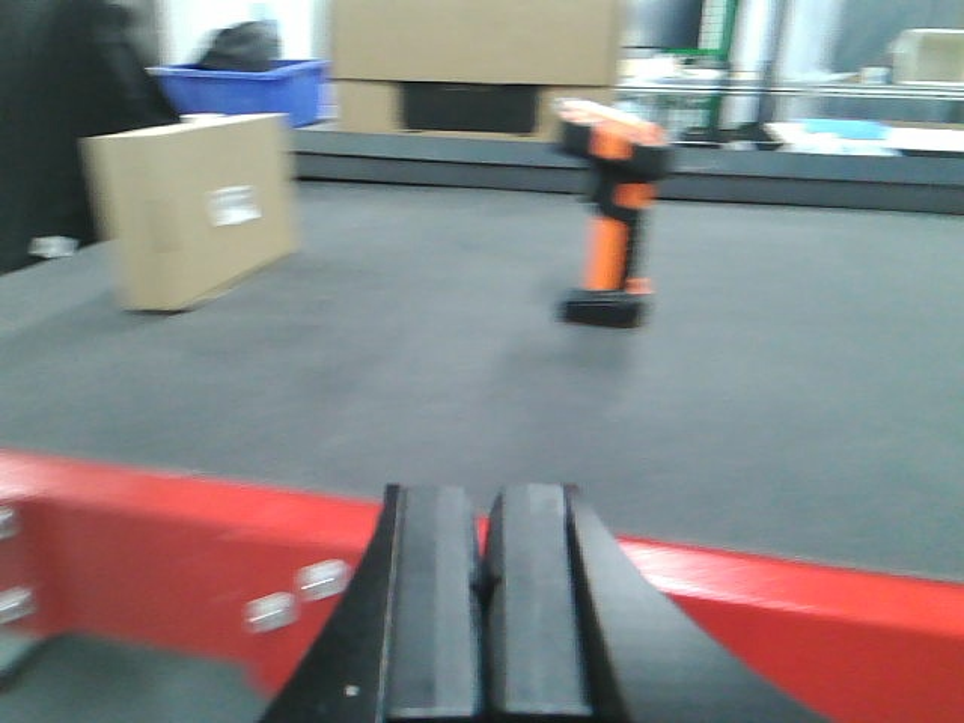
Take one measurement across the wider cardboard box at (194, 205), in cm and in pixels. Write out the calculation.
Actual span ~ 14.6 cm
Edges: (181, 124), (209, 295)
Span in the image = sqrt((209 - 181)**2 + (295 - 124)**2) = 173 px
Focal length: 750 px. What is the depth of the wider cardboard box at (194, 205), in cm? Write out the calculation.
Depth = focal length * actual span / span in the image = 750 * 14.6 / 173 = 63.3 cm
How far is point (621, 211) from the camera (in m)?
0.603
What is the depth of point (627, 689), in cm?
7.1
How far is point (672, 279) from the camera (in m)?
0.755
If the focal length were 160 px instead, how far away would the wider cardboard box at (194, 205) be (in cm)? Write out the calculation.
Depth = focal length * actual span / span in the image = 160 * 14.6 / 173 = 13.5 cm
